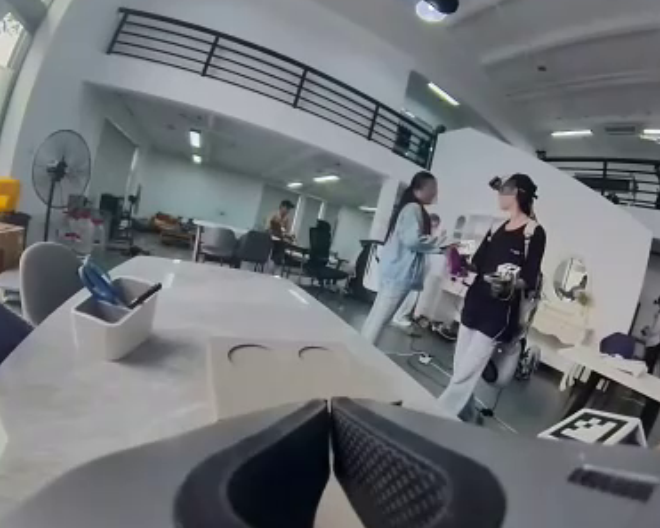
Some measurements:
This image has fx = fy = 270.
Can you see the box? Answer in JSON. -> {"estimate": true}
